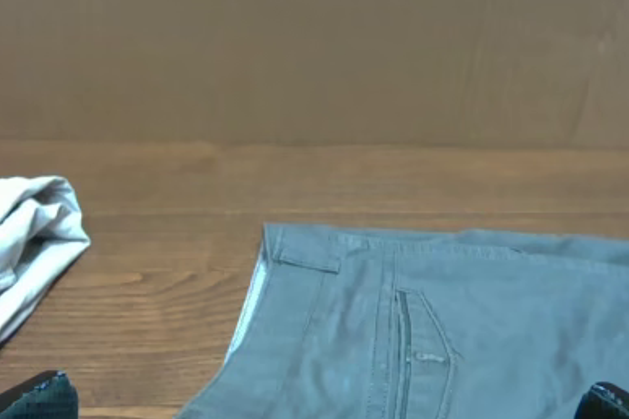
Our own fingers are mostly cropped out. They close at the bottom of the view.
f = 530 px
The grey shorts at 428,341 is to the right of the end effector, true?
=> yes
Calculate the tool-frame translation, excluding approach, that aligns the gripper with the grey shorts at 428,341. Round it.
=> 6cm to the right, 15cm down
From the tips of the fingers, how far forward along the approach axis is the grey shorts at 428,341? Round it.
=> approximately 20cm
